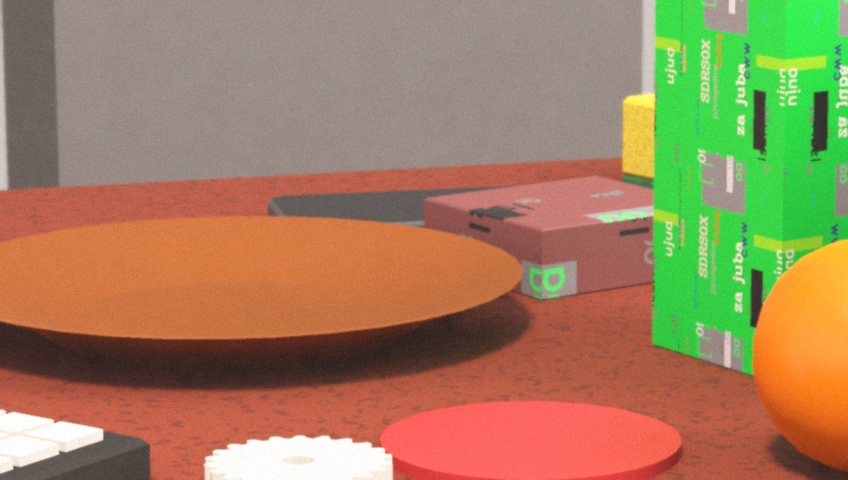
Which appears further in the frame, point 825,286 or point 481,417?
point 481,417

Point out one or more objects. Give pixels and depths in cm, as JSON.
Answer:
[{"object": "box", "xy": [559, 232], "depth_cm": 113.2}, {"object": "plate", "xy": [242, 288], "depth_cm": 113.8}]

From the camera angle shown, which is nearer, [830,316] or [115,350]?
[830,316]

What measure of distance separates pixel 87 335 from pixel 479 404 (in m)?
0.132

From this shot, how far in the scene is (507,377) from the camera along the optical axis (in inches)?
40.11

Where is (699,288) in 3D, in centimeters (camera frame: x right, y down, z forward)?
(9.2, 1.6, 103.5)

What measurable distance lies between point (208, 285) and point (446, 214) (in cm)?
9.9

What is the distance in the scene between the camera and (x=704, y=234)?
3.379 ft

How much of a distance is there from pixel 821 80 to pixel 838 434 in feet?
0.522

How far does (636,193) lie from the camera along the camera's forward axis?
47.08 inches

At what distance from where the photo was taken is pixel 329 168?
2253 millimetres

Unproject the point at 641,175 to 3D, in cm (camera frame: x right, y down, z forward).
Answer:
(9.5, -2.8, 134.1)

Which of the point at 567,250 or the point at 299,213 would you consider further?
the point at 299,213

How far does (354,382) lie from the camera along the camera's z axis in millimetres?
1014

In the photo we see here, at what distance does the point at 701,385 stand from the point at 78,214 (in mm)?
384

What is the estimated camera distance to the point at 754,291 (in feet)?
3.315

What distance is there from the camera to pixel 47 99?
2.238 meters

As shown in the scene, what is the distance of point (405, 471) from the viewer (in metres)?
0.903
